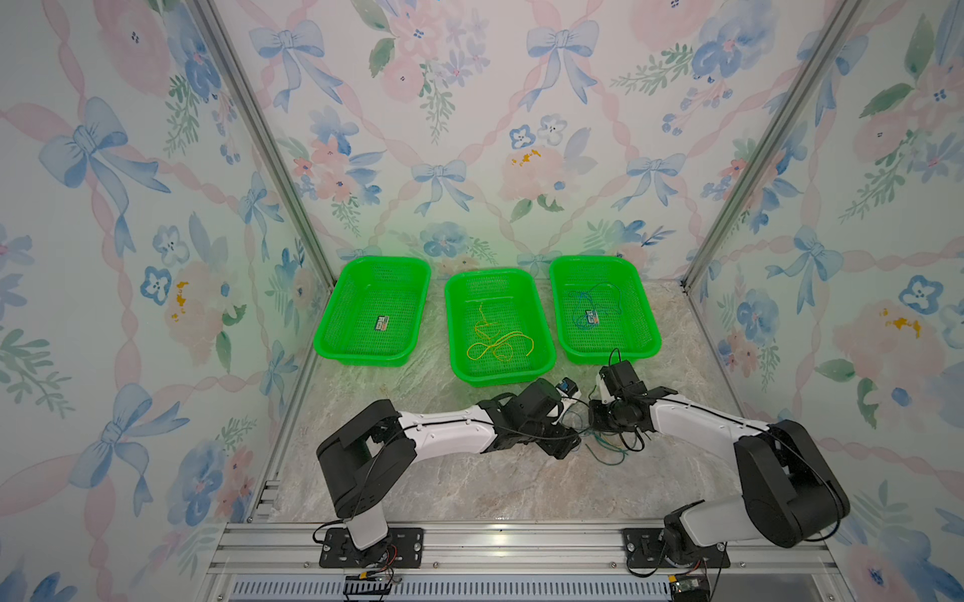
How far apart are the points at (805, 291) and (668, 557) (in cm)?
63.2
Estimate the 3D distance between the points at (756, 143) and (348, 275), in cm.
114.1
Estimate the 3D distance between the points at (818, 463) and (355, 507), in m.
0.571
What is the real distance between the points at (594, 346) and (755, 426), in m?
0.578
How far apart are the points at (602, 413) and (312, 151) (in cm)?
93.6
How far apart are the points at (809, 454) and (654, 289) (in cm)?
82.2
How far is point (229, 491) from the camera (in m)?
0.800
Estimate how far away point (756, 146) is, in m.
0.920
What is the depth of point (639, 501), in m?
0.820
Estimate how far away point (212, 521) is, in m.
0.747
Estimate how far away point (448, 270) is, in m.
1.232
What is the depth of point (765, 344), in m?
0.933
